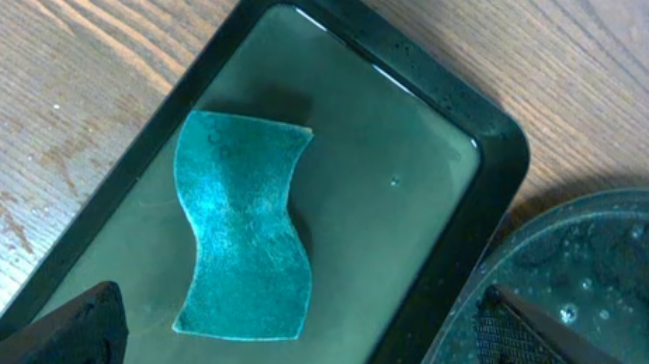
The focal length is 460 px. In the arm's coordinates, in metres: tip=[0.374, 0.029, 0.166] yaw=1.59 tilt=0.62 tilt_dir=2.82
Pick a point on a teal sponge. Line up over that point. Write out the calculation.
Teal sponge: pixel (245, 228)
Going straight down, the gripper lands at: (235, 245)
Error right in the picture ≈ 0.005 m
Error up in the picture ≈ 0.009 m
Picture right, in the arm's axes = (cos(yaw), sin(yaw)) = (cos(1.59), sin(1.59)) = (-0.019, 1.000)
Picture up, in the arm's axes = (-sin(yaw), cos(yaw)) = (-1.000, -0.019)
Move = error right * picture right + error up * picture up = 0.005 * (-0.019, 1.000) + 0.009 * (-1.000, -0.019) = (-0.009, 0.005) m
Target = tip + move = (0.374, 0.029) + (-0.009, 0.005) = (0.365, 0.034) m
Distance to move = sqrt((-0.009)^2 + 0.005^2) = 0.010 m
Already lined up (within 0.02 m)? 0.010 < 0.02, so yes
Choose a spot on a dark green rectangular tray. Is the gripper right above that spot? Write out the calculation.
Dark green rectangular tray: pixel (412, 160)
Going straight down, the gripper lands at: (235, 245)
Error right in the picture ≈ 0.113 m
Error up in the picture ≈ 0.049 m
Picture right, in the arm's axes = (cos(yaw), sin(yaw)) = (cos(1.59), sin(1.59)) = (-0.019, 1.000)
Picture up, in the arm's axes = (-sin(yaw), cos(yaw)) = (-1.000, -0.019)
Move = error right * picture right + error up * picture up = 0.113 * (-0.019, 1.000) + 0.049 * (-1.000, -0.019) = (-0.051, 0.112) m
Target = tip + move = (0.374, 0.029) + (-0.051, 0.112) = (0.323, 0.141) m
Distance to move = sqrt((-0.051)^2 + 0.112^2) = 0.123 m
Lined up (within 0.02 m)? 0.123 >= 0.02, so no
